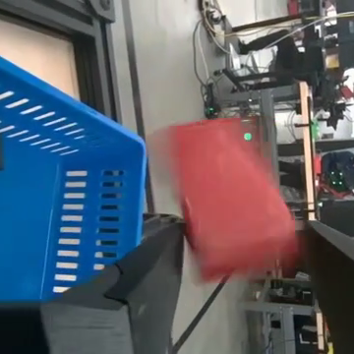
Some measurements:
<question>How far from the camera would you say the red block at pixel (231, 201) is? (in inches) Number only.</question>
<answer>4.3</answer>
<question>Before grasping the red block at pixel (231, 201), what lateral and vertical alignment move is needed? (in inches) Number only. Positive means right and down.</question>
<answer>(-0.2, -0.4)</answer>
